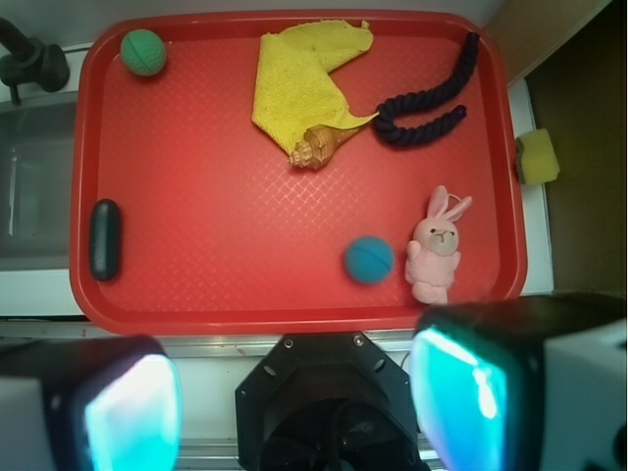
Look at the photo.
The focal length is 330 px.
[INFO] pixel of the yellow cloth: (x=299, y=82)
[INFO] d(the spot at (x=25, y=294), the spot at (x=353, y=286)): 13.0 inches.
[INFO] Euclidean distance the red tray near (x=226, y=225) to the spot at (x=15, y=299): 9.2 inches.
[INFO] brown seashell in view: True.
